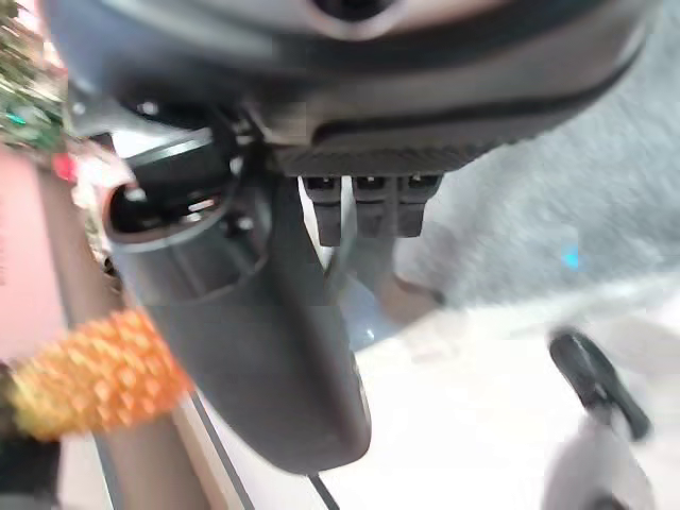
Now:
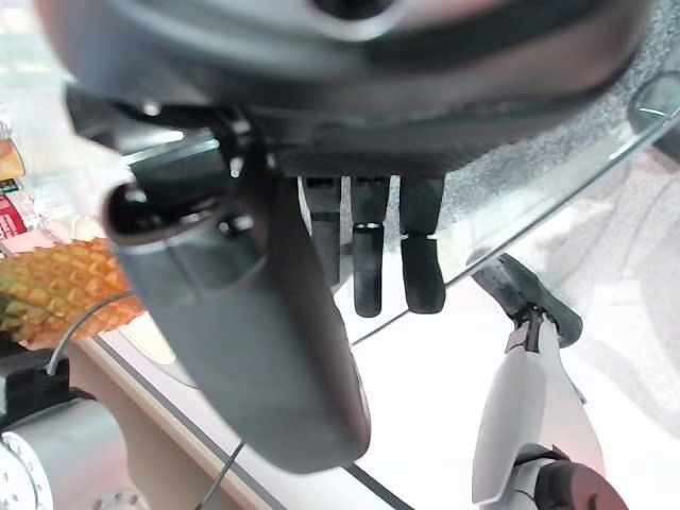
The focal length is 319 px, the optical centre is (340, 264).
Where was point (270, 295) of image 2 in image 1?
on the gripper
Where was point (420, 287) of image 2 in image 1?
moved
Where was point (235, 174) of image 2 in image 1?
on the gripper
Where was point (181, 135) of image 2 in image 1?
moved
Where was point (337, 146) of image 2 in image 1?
on the gripper
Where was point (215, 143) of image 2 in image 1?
moved
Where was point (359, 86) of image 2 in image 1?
on the gripper
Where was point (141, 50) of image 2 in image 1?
on the gripper
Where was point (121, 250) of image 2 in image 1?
on the gripper
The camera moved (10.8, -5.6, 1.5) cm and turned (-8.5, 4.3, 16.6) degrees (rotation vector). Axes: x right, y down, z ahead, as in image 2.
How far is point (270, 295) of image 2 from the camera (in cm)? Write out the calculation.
Same point in image 1: it moves with the camera, so can't triangulate
Depth ~ 5.5 cm
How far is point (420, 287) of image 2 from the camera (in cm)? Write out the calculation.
Same point in image 1: it moved, so can't triangulate
Depth ~ 15.9 cm
